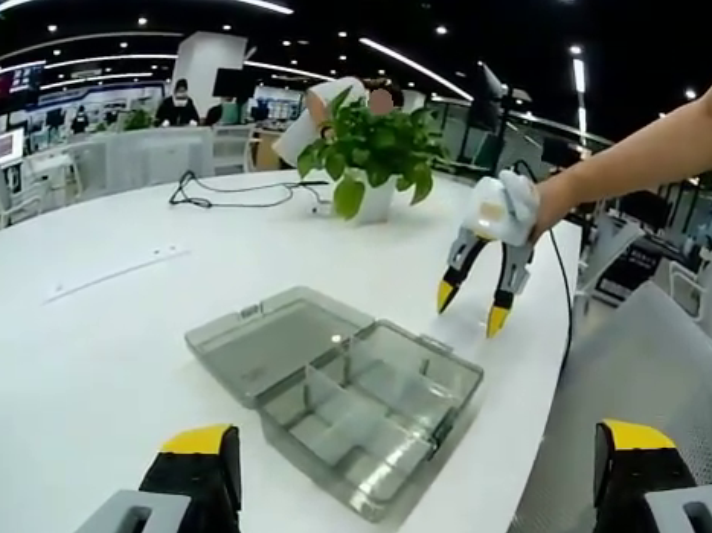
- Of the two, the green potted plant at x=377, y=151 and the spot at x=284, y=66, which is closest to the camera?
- the green potted plant at x=377, y=151
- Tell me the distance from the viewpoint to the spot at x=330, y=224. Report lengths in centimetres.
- about 71.3 cm
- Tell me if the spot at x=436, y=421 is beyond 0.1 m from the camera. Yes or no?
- yes
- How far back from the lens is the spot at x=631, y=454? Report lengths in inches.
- about 2.2 in
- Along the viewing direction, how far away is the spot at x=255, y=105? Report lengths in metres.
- about 4.872 m
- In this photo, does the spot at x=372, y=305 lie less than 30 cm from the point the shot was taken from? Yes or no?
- no
